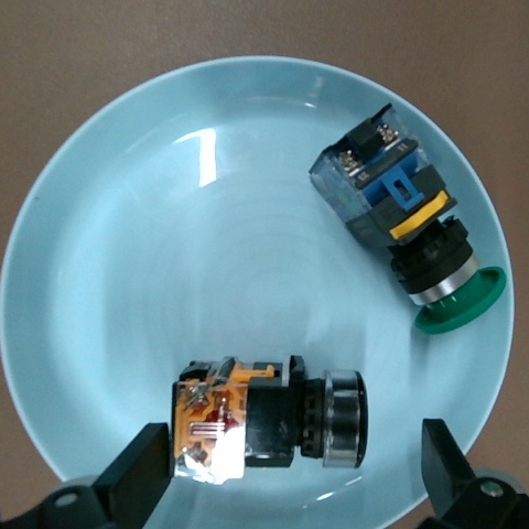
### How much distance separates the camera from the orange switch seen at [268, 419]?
14.3 centimeters.

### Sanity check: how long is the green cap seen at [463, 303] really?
3.6 centimeters.

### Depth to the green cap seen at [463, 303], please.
15.5 centimeters.

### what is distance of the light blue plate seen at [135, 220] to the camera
16.3 centimeters.

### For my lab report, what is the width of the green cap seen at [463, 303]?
1.2 centimeters.

